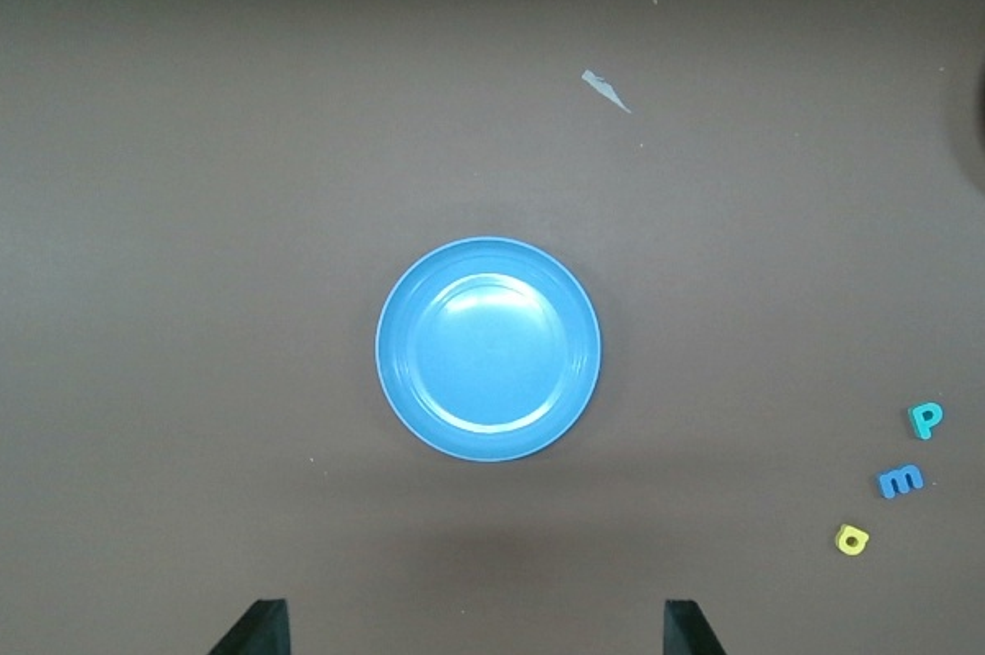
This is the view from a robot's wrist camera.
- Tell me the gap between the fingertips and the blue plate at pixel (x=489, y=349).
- Around 16.6 inches
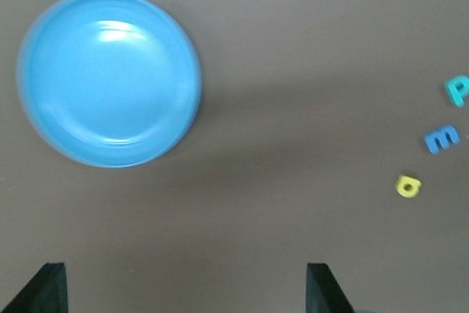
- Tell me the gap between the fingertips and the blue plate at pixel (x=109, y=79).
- Around 13.5 inches
